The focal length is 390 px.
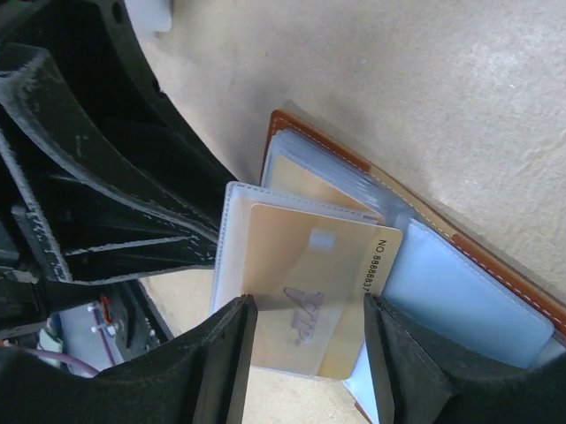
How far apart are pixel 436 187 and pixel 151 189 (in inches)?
4.17

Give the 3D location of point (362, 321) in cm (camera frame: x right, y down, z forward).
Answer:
(3.2, 4.4, 15.1)

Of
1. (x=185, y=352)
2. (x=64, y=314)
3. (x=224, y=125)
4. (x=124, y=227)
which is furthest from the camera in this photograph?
(x=64, y=314)

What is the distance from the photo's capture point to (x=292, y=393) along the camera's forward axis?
23.2 centimetres

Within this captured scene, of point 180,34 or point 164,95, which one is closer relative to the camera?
point 164,95

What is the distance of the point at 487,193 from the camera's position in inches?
4.61

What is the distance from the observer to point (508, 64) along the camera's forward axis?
0.346 ft

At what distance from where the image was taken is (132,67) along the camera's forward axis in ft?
0.51

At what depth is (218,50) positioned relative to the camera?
218mm

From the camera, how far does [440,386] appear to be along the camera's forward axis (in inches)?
2.47

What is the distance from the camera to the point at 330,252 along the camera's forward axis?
0.14 metres

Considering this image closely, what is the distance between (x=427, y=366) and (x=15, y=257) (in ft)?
0.53

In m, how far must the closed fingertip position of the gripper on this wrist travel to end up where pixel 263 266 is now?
0.02

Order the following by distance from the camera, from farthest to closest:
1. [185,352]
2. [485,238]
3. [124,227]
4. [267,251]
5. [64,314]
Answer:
[64,314] > [124,227] > [267,251] > [485,238] > [185,352]

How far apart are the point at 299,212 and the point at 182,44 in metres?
0.17

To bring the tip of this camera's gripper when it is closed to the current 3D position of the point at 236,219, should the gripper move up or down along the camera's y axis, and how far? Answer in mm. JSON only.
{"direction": "up", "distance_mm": 26}

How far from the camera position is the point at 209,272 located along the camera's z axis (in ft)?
0.93

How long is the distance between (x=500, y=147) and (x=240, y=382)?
0.11 m

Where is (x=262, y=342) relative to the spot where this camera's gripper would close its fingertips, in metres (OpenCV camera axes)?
(-0.019, 0.025, 0.011)

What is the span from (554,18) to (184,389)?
0.410 ft

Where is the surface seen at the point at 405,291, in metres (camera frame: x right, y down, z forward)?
(0.045, 0.029, 0.136)

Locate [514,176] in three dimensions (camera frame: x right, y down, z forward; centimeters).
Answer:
(7.0, -1.1, 11.0)

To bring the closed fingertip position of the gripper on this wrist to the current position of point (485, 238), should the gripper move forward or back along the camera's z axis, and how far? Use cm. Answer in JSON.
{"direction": "back", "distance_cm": 2.7}

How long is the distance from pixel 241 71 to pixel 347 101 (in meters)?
0.08

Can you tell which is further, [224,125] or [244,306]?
[224,125]

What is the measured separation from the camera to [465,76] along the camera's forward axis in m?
0.12

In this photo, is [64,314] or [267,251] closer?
[267,251]
